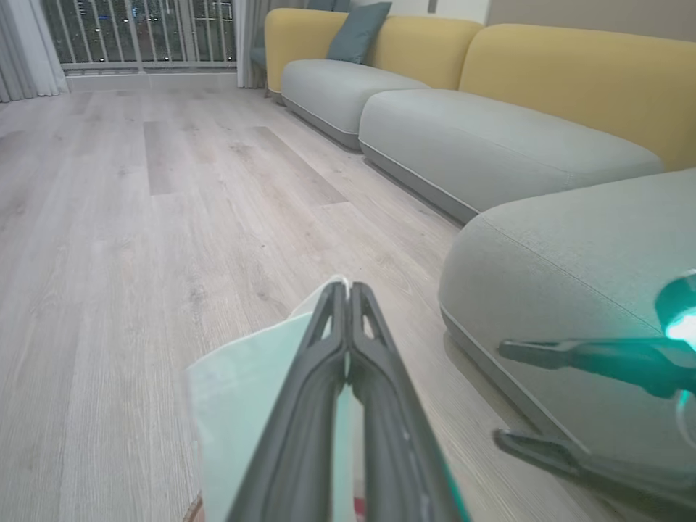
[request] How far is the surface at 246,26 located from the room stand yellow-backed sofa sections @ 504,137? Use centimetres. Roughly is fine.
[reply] I'd say 346 centimetres.
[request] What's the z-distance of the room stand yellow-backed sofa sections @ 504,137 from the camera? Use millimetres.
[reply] It's 1157 millimetres away.
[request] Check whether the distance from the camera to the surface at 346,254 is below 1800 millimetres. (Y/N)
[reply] Y
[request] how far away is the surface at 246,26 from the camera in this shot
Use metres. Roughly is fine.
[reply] The depth is 3.52 metres.
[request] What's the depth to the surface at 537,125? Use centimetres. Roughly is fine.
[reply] It's 127 centimetres away.
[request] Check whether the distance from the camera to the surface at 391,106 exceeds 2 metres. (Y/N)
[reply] N
